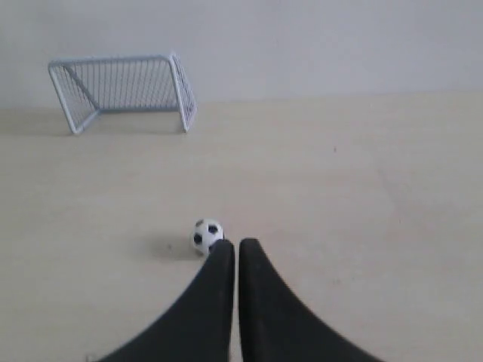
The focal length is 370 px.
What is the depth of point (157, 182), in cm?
51.1
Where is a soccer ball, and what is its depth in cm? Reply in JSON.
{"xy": [208, 230], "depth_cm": 37.4}
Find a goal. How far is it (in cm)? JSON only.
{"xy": [93, 87], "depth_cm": 68.1}
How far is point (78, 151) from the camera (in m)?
0.603
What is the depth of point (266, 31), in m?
0.615
